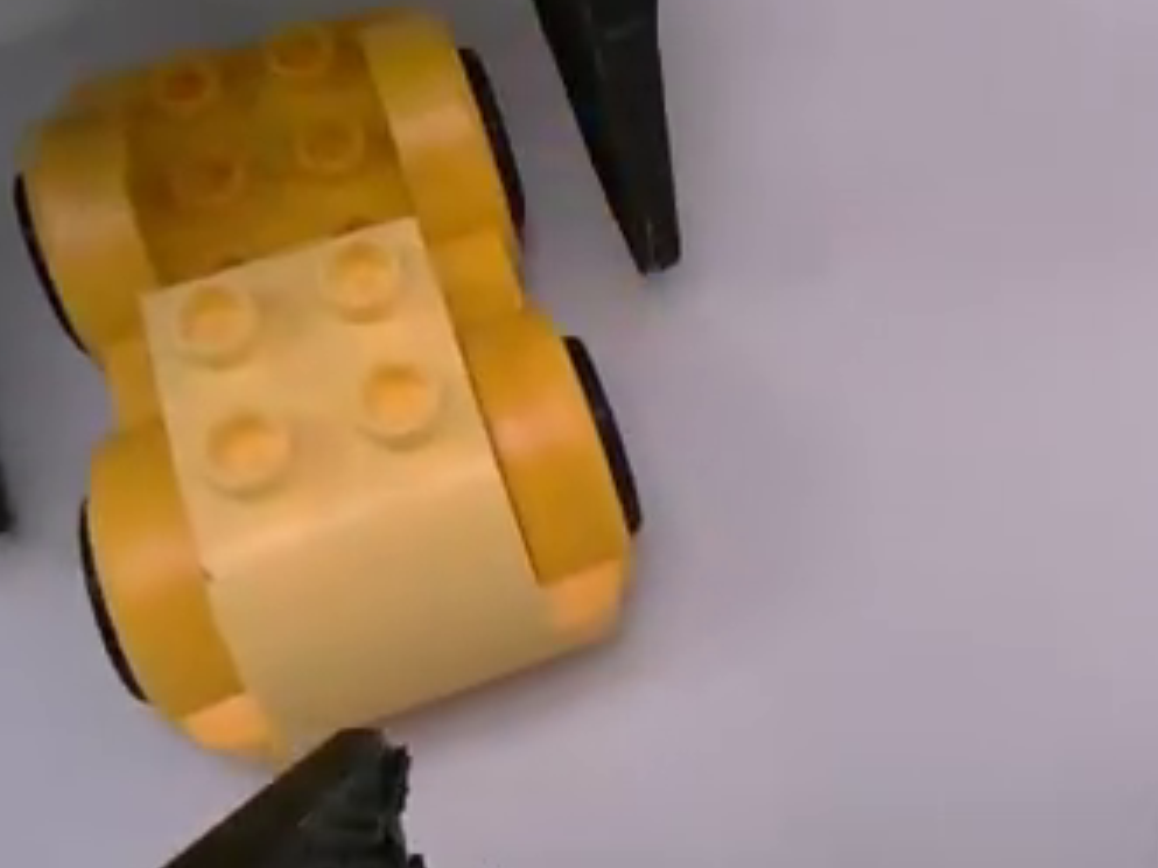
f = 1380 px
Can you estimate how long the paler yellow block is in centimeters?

8.8

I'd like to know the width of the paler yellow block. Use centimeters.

5.1

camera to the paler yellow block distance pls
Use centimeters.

14.7

